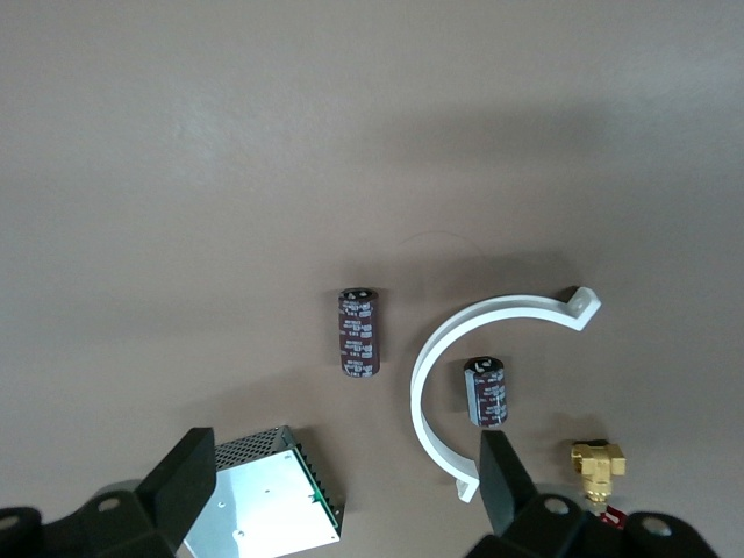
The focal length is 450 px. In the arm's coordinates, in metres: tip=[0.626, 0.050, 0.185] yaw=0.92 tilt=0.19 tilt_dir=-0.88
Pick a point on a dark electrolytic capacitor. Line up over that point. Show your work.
Dark electrolytic capacitor: pixel (357, 302)
Spot straight below the gripper: (370, 310)
Offset right in the picture ≈ -0.010 m
Offset up in the picture ≈ 0.006 m
Picture right, in the arm's axes = (cos(yaw), sin(yaw)) = (cos(0.92), sin(0.92)) = (0.606, 0.796)
Picture up, in the arm's axes = (-sin(yaw), cos(yaw)) = (-0.796, 0.606)
Move = offset right · picture right + offset up · picture up = -0.010 · (0.606, 0.796) + 0.006 · (-0.796, 0.606) = (-0.011, -0.004) m
Target = tip + move = (0.626, 0.050) + (-0.011, -0.004) = (0.615, 0.046) m
Distance to move = √((-0.011)² + (-0.004)²) = 0.012 m
Lined up to begin with (within 0.02 m)? 0.012 < 0.02, so yes
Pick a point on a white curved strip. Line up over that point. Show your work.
White curved strip: pixel (574, 313)
Spot straight below the gripper: (370, 310)
Offset right in the picture ≈ 0.145 m
Offset up in the picture ≈ -0.006 m
Picture right, in the arm's axes = (cos(yaw), sin(yaw)) = (cos(0.92), sin(0.92)) = (0.606, 0.796)
Picture up, in the arm's axes = (-sin(yaw), cos(yaw)) = (-0.796, 0.606)
Move = offset right · picture right + offset up · picture up = 0.145 · (0.606, 0.796) + (-0.006) · (-0.796, 0.606) = (0.093, 0.112) m
Target = tip + move = (0.626, 0.050) + (0.093, 0.112) = (0.719, 0.162) m
Distance to move = √(0.093² + 0.112²) = 0.146 m
Lined up to begin with (within 0.02 m)? 0.146 ≥ 0.02, so no
